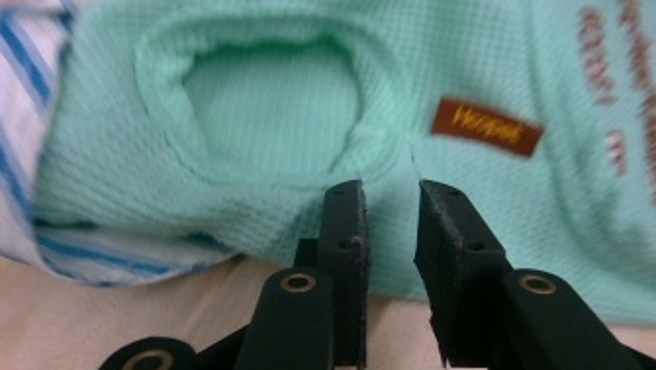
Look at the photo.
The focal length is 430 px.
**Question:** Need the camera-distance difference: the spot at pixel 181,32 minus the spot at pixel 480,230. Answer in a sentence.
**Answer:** In this image, the spot at pixel 181,32 is behind the spot at pixel 480,230 by roughly 2.8 cm.

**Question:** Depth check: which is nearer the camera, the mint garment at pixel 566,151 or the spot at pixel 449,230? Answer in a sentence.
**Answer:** Checking the mint garment at pixel 566,151 against the spot at pixel 449,230, the one with less depth is the spot at pixel 449,230.

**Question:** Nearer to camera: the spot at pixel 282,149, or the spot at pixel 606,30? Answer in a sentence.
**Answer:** In the depth comparison of the spot at pixel 282,149 and the spot at pixel 606,30, the closer one is the spot at pixel 282,149.

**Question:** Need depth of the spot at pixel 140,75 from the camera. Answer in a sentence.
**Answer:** From where the picture was taken, the spot at pixel 140,75 is about 10.0 cm away.

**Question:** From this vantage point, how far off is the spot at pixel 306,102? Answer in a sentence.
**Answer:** The range from the camera to the spot at pixel 306,102 is 11.3 cm.

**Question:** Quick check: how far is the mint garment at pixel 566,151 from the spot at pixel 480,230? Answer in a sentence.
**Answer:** The distance separating the mint garment at pixel 566,151 and the spot at pixel 480,230 is roughly 5.7 cm.

